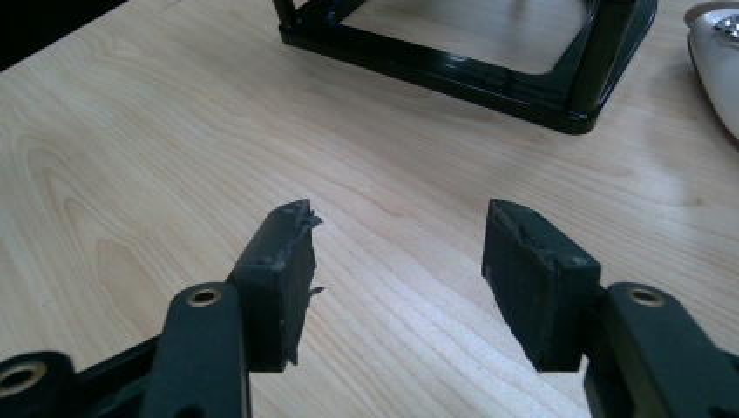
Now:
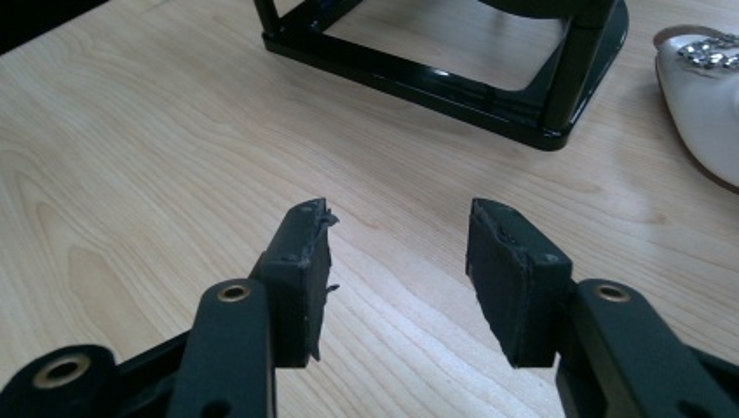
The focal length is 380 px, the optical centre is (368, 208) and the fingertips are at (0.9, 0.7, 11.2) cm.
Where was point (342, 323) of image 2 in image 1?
[368, 310]
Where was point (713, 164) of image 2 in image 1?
out of view
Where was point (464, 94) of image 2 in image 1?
[485, 80]
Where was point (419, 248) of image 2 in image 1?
[444, 235]
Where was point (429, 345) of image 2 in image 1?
[458, 332]
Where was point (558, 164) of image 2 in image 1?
[586, 148]
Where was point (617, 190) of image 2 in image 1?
[650, 173]
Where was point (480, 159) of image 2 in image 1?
[504, 145]
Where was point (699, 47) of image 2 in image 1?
[736, 21]
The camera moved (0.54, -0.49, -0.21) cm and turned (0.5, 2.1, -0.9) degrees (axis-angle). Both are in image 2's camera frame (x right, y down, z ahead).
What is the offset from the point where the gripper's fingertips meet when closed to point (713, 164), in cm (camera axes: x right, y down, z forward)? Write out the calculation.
In image 1: out of view, so can't triangulate
Estimated depth ≈ 19.8 cm
Right of the camera ≈ 18.2 cm
Down from the camera ≈ -2.3 cm
Offset = (right, down, depth) − fingertips = (18.2, -2.3, 19.8) − (0.9, 0.7, 11.2) = (17.3, -3.0, 8.6) cm
Between the fingers? no
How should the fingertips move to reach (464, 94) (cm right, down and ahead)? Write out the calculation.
In image 1: (485, 80)
Lens distortion: small
Corrected for the turn = (485, 80) rotated by (-0.5, -2.1, 0.9) degrees = (472, 87)
Parallax in x = 472 − 464 = 8 px, too small to triangulate
Estimated depth ≈ 25.5 cm
Right of the camera = (x − centre x) × depth ÷ focal length = (464 − 368) × 25.5 ÷ 380 = 6.4 cm
Down from the camera = (y − centre y) × depth ÷ focal length = (94 − 208) × 25.5 ÷ 380 = -7.7 cm
Offset = (right, down, depth) − fingertips = (6.4, -7.7, 25.5) − (0.9, 0.7, 11.2) = (5.5, -8.4, 14.3) cm
Between the fingers? no
